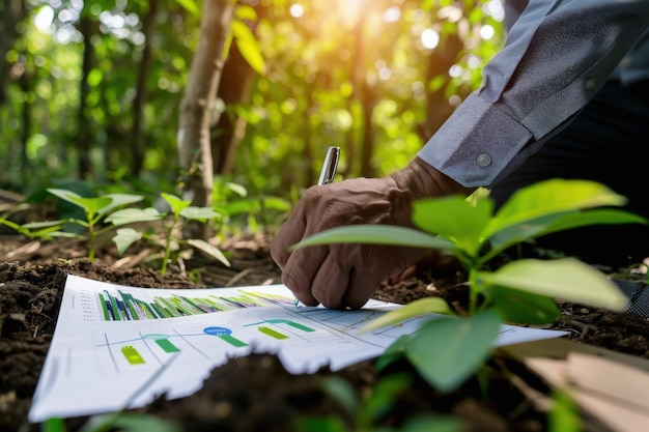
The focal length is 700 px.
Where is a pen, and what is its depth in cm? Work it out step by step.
Location: (327, 173)
Edge pixels: (295, 304), (335, 148)
Span in pixels = √((335 - 295)² + (304 - 148)²) = 161 px
True span ≈ 12.8 cm
Depth = focal length × true span / span in pixels = 700 × 12.8 / 161 = 55.7 cm
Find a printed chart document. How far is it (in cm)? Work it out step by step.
Location: (195, 342)
Edge pixels: (46, 358), (564, 334)
Span in pixels = √((564 - 46)² + (358 - 334)²) = 519 px
True span ≈ 30.4 cm
Depth = focal length × true span / span in pixels = 700 × 30.4 / 519 = 41.0 cm
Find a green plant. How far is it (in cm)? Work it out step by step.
Location: (494, 288)
Edge pixels: (366, 328), (640, 217)
Span in pixels = √((640 - 366)² + (328 - 217)²) = 296 px
True span ≈ 13.5 cm
Depth = focal length × true span / span in pixels = 700 × 13.5 / 296 = 31.9 cm
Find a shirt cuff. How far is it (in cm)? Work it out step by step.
Location: (475, 143)
Edge pixels: (427, 163), (521, 124)
Span in pixels = √((521 - 427)² + (163 - 124)²) = 102 px
True span ≈ 7.7 cm
Depth = focal length × true span / span in pixels = 700 × 7.7 / 102 = 52.8 cm
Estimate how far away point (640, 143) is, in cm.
79.5
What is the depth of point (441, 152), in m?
0.53
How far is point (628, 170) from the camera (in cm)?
81.2
